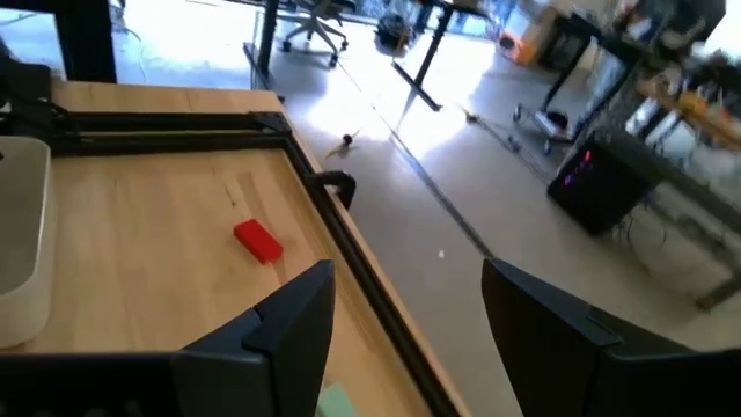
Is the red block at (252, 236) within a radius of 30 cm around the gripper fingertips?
nope
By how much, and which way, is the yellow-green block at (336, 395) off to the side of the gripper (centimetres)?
5.3 cm to the left
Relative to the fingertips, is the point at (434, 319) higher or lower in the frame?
lower
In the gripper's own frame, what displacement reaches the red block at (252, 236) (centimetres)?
17.1 cm to the left; 14.6 cm down; 34.0 cm forward
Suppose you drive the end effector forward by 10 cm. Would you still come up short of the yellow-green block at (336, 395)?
yep
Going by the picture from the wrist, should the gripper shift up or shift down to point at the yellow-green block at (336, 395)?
down
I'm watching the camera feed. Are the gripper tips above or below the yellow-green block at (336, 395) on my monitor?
above
